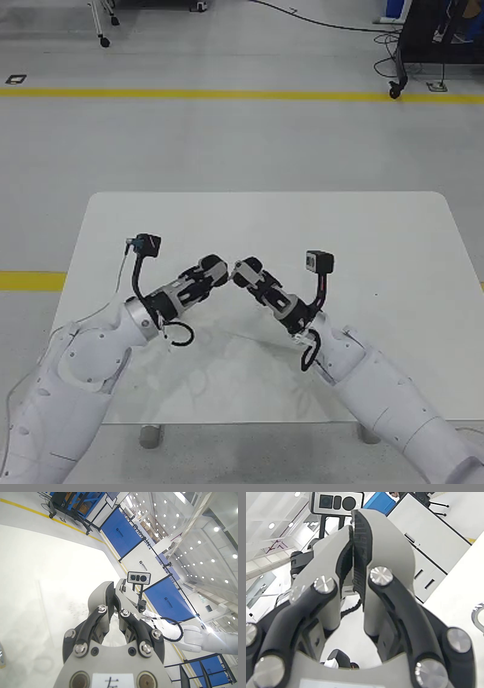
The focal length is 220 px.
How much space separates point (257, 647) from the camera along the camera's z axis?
7.0cm

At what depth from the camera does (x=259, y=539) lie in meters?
6.35

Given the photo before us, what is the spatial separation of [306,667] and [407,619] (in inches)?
1.30

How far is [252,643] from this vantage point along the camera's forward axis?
7.0 centimetres

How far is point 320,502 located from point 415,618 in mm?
213

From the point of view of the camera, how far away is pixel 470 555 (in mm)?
511

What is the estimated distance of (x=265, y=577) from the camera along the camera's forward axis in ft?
20.86

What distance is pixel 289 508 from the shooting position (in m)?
6.27

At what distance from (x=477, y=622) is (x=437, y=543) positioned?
1.87 meters

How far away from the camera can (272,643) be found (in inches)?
2.62

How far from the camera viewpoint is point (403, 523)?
78.57 inches

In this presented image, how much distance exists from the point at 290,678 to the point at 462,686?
4.7cm

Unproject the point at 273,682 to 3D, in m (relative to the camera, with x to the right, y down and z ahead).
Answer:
(-0.023, 0.023, 0.061)

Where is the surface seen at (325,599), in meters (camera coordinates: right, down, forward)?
(-0.013, 0.003, 0.080)

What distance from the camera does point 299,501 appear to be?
6352 mm

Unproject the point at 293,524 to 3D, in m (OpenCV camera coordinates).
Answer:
(-2.218, -2.012, 6.542)
